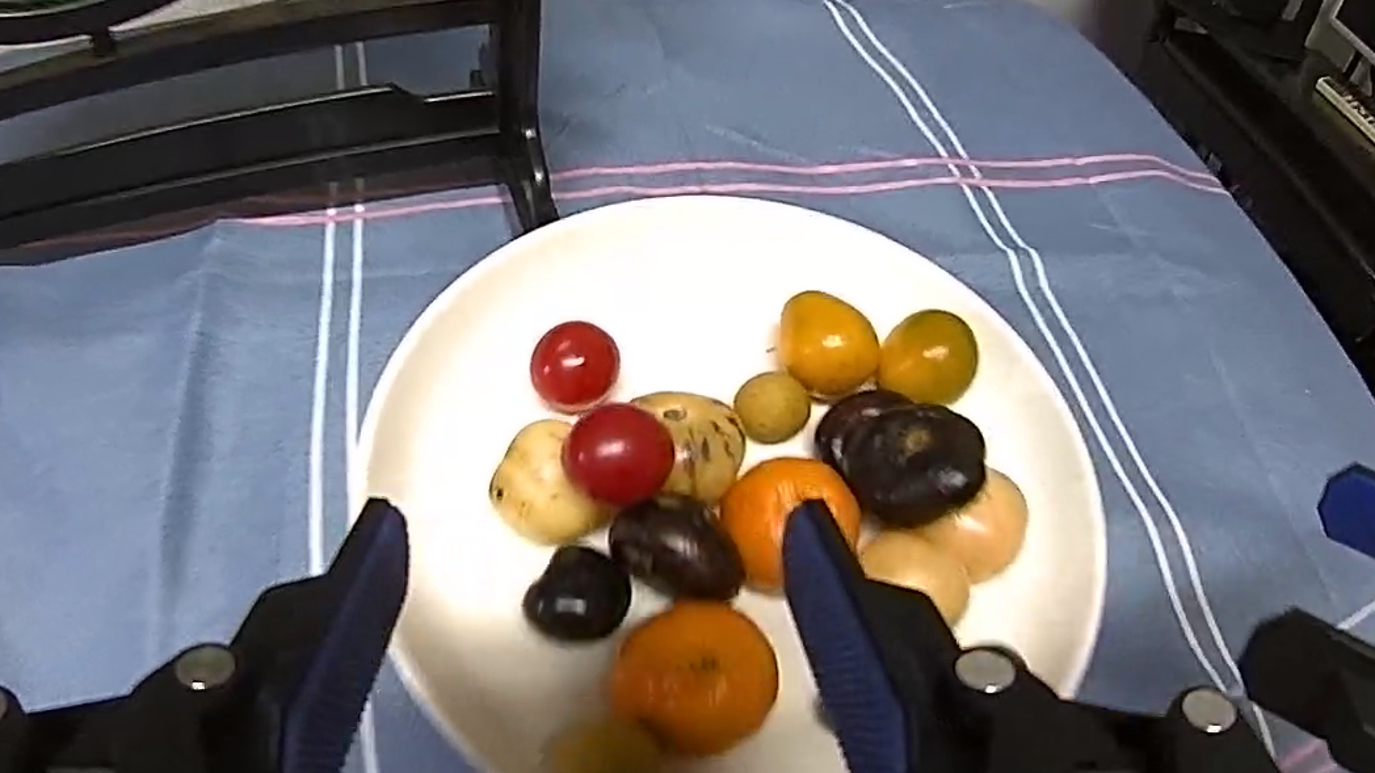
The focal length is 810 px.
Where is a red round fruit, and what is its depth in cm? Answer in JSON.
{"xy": [617, 453], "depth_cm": 21.8}
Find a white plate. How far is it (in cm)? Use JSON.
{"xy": [690, 281], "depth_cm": 32.3}
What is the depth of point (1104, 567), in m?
0.22
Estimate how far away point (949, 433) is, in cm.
23.3
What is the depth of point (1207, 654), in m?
0.22
